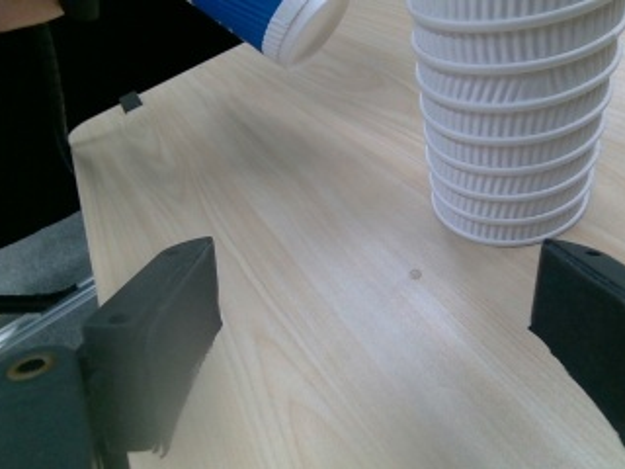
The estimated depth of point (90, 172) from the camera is 15.1 inches.
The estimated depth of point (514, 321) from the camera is 6.8 inches.
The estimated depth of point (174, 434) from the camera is 7.3 inches.
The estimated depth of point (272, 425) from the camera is 6.9 inches.
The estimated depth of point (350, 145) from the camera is 11.7 inches.
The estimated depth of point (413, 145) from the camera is 10.9 inches.
